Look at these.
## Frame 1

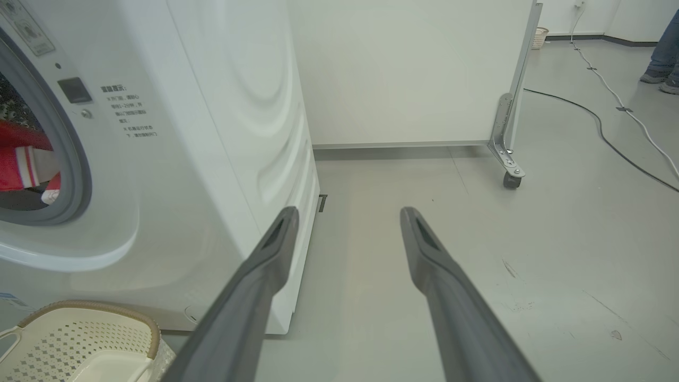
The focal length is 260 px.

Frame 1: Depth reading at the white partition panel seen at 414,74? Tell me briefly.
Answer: 74.5 cm or so.
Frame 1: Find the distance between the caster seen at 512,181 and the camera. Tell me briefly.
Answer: Approximately 74.8 cm.
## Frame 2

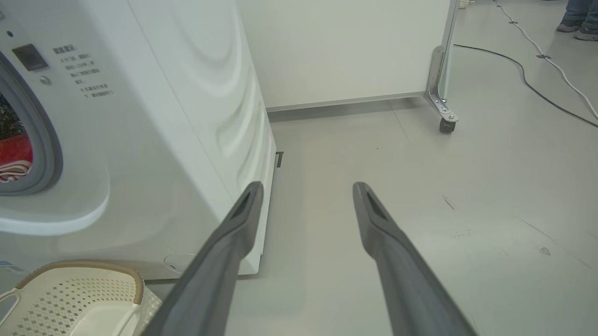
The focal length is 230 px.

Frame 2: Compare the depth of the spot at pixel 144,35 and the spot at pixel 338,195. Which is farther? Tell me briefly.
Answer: the spot at pixel 338,195
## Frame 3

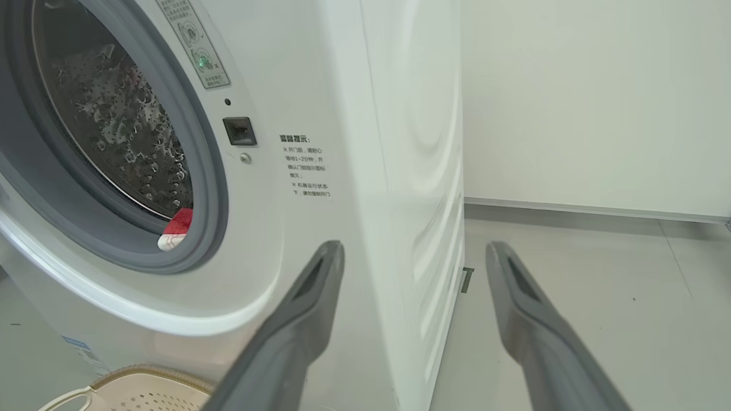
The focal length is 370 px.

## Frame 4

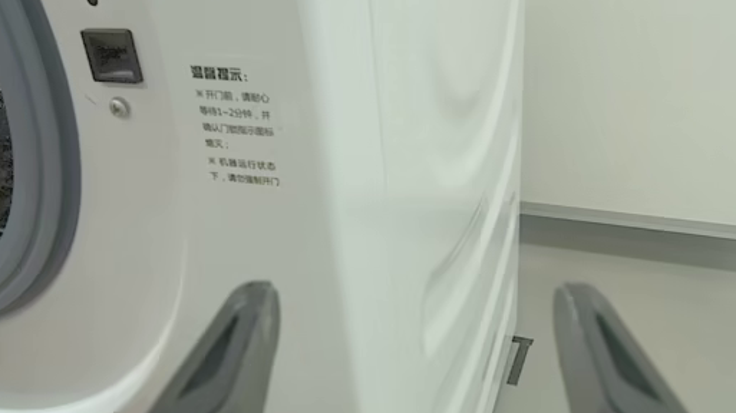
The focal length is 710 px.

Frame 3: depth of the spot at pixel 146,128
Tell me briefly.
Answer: Somewhere near 48.1 cm.
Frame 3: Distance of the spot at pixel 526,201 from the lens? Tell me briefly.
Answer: Roughly 87.0 cm.
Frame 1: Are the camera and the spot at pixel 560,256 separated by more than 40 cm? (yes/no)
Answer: Yes.
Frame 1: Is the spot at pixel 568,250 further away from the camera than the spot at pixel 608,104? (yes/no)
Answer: No.
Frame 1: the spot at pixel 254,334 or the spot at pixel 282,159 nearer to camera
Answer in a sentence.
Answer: It's the spot at pixel 254,334.
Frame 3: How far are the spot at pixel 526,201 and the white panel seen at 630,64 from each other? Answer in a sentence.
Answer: I get 34.7 cm.
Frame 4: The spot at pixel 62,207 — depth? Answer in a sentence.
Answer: The camera is 33.7 cm from the spot at pixel 62,207.
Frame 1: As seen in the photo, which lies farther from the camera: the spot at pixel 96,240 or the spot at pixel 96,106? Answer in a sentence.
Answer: The spot at pixel 96,240 is the farther one.
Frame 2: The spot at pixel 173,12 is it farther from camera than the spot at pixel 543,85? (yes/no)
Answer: No.
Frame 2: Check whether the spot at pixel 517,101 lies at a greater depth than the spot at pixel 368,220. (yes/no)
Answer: Yes.
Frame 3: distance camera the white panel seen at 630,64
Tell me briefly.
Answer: 66.2 cm.
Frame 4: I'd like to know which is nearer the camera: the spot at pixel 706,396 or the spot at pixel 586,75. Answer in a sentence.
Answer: The nearer one is the spot at pixel 706,396.
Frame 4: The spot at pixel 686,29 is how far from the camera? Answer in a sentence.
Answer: It's roughly 78.1 cm from the lens.
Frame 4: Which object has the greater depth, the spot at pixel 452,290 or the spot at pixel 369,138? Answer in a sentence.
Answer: It would be the spot at pixel 452,290.
